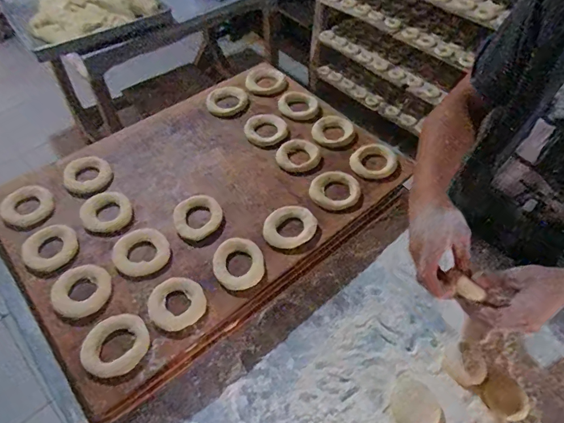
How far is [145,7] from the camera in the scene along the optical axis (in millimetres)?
1495

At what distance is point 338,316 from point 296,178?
0.777 ft

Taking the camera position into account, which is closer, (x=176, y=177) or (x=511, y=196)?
(x=511, y=196)

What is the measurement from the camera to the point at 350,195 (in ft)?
2.23

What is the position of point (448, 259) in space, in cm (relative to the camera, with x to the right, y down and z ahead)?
(21.1, 6.1, 53.4)

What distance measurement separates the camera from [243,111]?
0.82 metres

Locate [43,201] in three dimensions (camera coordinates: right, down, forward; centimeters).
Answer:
(-38.0, -1.7, 67.9)

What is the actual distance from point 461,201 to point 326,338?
327mm

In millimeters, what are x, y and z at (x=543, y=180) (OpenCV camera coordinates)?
(379, -46, 603)

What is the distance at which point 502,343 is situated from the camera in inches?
23.39

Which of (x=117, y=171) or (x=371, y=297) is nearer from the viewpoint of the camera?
(x=371, y=297)

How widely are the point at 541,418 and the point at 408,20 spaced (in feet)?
4.83

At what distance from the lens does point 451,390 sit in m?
0.55

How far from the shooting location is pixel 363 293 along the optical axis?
64.1 centimetres

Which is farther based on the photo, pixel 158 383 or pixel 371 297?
pixel 371 297

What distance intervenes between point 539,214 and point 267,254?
411 millimetres

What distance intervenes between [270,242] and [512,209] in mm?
383

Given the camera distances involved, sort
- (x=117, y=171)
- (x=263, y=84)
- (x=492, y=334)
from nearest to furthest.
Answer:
1. (x=492, y=334)
2. (x=117, y=171)
3. (x=263, y=84)

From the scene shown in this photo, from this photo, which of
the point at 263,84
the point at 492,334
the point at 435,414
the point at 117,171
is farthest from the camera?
the point at 263,84

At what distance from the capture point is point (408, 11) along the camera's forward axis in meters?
1.64

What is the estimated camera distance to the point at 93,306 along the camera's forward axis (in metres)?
0.57

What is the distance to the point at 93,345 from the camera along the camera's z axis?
54.1 centimetres

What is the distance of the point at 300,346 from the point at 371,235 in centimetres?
22.3
